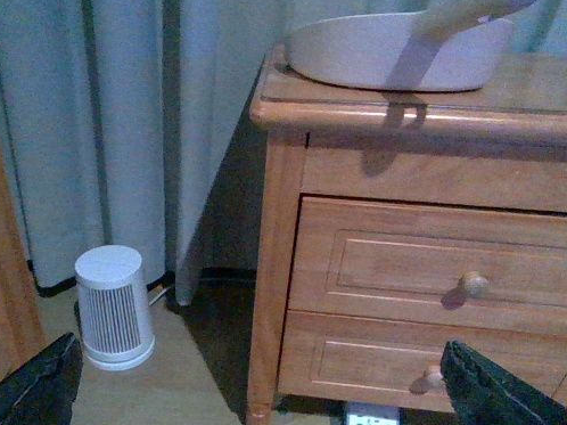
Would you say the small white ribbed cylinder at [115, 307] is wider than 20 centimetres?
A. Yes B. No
B.
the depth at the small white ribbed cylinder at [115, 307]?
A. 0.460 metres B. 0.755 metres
B.
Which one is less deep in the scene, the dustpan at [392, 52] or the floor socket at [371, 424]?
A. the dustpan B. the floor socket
A.
